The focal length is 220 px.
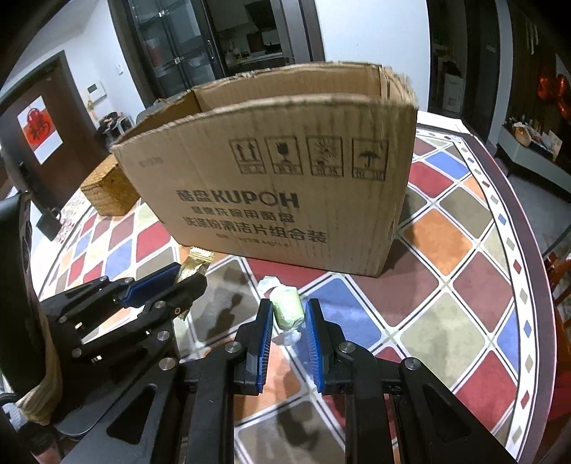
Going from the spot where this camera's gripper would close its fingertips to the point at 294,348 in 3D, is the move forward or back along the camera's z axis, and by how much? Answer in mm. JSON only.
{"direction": "forward", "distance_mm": 34}

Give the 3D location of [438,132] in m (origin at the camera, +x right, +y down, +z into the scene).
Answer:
(0.312, -0.237, 0.338)

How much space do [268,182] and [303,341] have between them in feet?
0.403

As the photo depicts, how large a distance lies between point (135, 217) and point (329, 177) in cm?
37.2

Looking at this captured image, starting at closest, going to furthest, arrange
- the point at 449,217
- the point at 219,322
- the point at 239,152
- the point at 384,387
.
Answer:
the point at 384,387 → the point at 239,152 → the point at 219,322 → the point at 449,217

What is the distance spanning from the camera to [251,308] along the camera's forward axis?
0.190 m

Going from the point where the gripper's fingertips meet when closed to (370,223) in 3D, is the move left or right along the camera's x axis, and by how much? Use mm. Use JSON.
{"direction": "right", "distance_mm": 49}

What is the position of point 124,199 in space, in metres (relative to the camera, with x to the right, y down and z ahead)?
(-0.320, -0.090, 0.335)

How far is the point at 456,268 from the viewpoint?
0.172 metres

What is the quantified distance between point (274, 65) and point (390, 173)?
347.2 centimetres

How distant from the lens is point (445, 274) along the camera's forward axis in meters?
0.172

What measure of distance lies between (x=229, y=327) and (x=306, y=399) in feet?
0.299

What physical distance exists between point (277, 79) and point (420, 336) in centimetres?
28.3

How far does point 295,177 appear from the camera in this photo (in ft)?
0.385

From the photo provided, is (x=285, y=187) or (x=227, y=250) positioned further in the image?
(x=227, y=250)

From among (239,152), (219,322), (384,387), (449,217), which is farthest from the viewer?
(449,217)

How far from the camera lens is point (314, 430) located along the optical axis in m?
0.119

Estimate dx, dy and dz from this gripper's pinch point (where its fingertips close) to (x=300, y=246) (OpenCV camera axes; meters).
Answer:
(0.008, -0.036, 0.046)

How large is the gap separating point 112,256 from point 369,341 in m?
0.381

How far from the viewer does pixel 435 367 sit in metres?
0.127

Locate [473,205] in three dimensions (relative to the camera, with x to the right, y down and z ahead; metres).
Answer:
(0.243, -0.053, 0.211)

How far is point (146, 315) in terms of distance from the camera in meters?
0.098

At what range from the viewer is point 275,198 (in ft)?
0.446

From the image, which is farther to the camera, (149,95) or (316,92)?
(149,95)

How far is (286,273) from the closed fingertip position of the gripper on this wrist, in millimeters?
79

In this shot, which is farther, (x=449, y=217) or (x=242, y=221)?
(x=449, y=217)

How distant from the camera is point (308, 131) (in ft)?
0.302
